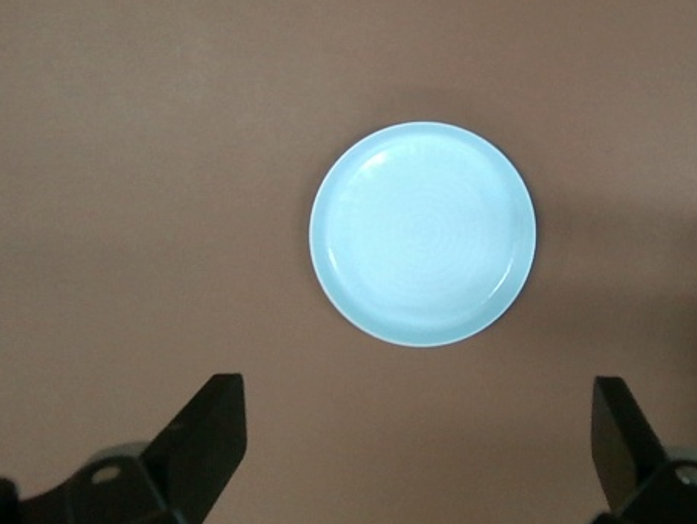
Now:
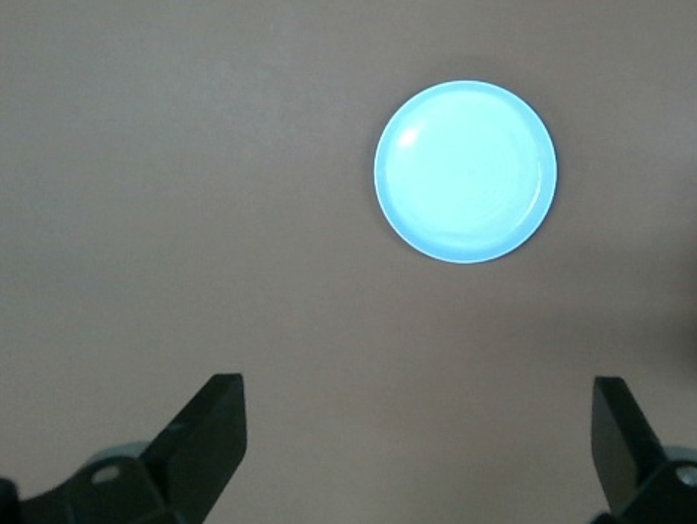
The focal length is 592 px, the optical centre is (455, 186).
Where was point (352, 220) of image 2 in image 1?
[284, 290]
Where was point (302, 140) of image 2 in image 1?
[220, 193]
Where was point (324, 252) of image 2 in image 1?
[250, 330]
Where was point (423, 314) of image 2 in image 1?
[373, 404]
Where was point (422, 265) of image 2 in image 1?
[371, 345]
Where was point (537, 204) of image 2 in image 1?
[512, 275]
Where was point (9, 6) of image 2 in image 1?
out of view
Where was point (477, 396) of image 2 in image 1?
[438, 500]
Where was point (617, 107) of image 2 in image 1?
[608, 151]
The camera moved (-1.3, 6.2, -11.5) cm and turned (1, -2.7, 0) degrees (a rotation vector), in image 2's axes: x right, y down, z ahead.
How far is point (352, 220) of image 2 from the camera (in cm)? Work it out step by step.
Same point in image 1: (284, 290)
Lens distortion: small
Without the rotation = (284, 290) rotated by (-1, 2.7, 0) degrees = (313, 299)
Shift in y = 299 - 220 = 79 px
Pixels from centre = 299 - 186 = 113 px
Depth = (focal length · move down - pixels from centre · move ahead) / shift = (592 · 6.2 - 113 · (-11.5)) / 79 = (3670.4 - (-1299.5)) / 79 = 4969.9 / 79 = 62.9 cm
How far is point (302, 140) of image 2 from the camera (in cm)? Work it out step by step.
Same point in image 1: (220, 193)
Lens distortion: small
Without the rotation = (220, 193) rotated by (-1, 2.7, 0) degrees = (252, 203)
Shift in y = 203 - 140 = 63 px
Pixels from centre = 203 - 186 = 17 px
Depth = (focal length · move down - pixels from centre · move ahead) / shift = (592 · 6.2 - 17 · (-11.5)) / 63 = (3670.4 - (-195.5)) / 63 = 3865.9 / 63 = 61.4 cm
